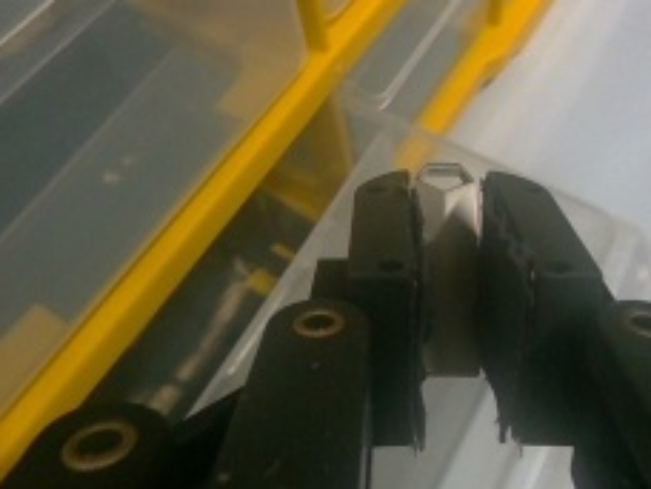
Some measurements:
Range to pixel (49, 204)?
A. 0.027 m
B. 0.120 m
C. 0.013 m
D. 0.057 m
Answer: B. 0.120 m
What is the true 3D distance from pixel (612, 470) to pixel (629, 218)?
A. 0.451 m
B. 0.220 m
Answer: B. 0.220 m
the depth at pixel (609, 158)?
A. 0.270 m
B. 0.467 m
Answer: A. 0.270 m
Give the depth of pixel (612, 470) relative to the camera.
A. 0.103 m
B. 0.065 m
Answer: B. 0.065 m
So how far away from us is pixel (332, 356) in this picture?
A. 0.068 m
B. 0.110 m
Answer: A. 0.068 m
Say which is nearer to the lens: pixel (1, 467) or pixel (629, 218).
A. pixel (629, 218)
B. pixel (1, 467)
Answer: B. pixel (1, 467)
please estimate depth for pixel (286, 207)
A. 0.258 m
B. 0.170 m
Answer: A. 0.258 m
